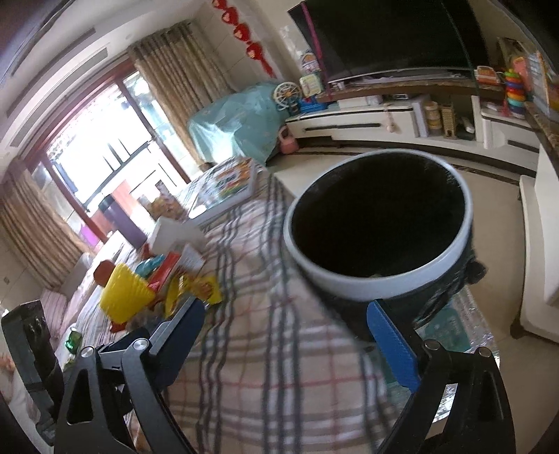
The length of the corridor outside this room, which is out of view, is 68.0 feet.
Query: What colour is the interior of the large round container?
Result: The interior of the large round container is black.
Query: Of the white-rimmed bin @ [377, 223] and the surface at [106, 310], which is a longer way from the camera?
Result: the white-rimmed bin @ [377, 223]
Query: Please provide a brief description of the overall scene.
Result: The photograph shows an indoor room, viewed at a tilt, with a patterned surface in the foreground holding a large round container and a cluster of assorted objects. A curtained window is on the left, and a large dark screen stands on a cabinet in the background. Dark gripper parts are visible along the lower edge of the image.
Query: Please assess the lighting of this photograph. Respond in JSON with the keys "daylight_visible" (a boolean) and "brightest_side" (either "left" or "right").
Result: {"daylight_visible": true, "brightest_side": "left"}
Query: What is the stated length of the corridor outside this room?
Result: 68.0 feet
